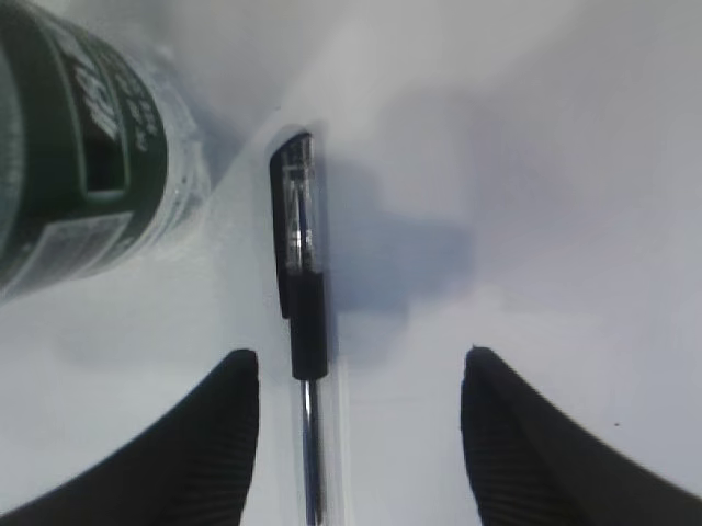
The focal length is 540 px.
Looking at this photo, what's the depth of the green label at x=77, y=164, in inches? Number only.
3.2
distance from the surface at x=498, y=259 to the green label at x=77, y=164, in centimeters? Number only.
11.4
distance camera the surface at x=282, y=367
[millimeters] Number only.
163
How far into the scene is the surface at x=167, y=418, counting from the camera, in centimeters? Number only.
8.9
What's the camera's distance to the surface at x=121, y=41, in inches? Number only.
6.0
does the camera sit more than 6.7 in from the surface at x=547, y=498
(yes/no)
No
